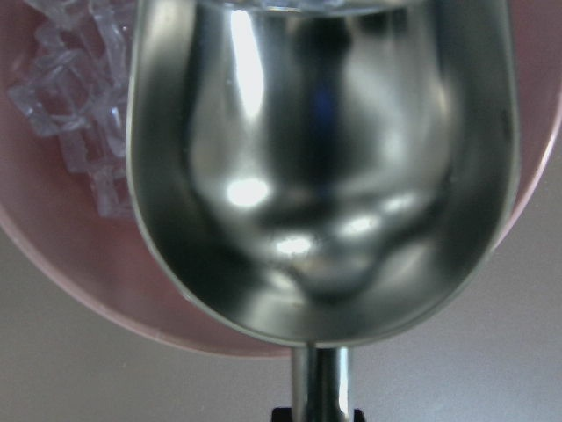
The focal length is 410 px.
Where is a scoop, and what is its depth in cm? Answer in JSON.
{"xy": [322, 162], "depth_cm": 16.6}
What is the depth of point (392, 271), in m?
0.15
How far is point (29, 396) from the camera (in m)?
0.23
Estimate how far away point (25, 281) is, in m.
0.22
